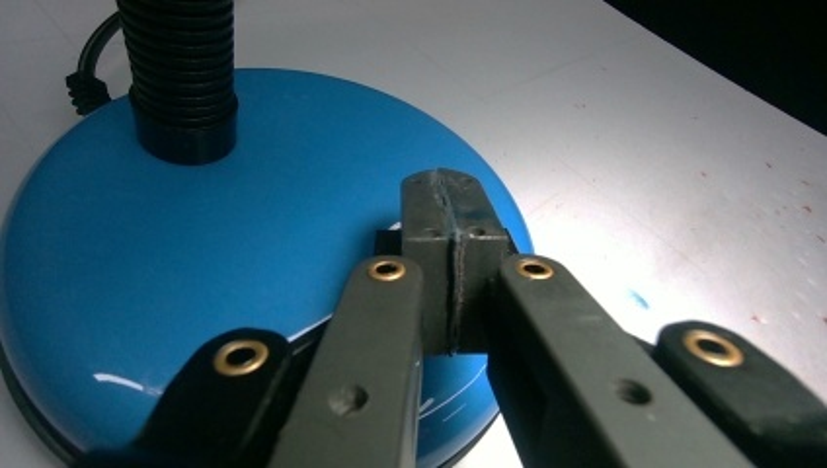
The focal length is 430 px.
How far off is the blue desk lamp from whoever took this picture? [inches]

4.2

